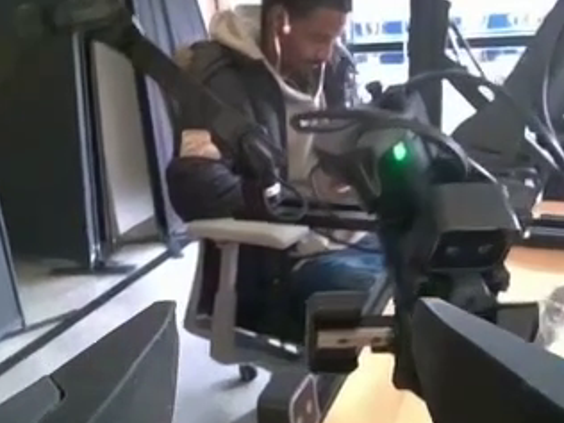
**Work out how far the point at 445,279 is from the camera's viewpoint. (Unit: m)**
0.35 meters.

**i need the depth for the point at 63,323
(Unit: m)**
2.24 meters.

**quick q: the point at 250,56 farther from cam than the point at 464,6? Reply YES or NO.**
NO.

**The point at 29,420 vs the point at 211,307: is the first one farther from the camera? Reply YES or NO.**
NO.

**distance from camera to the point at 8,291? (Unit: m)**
2.12 meters.

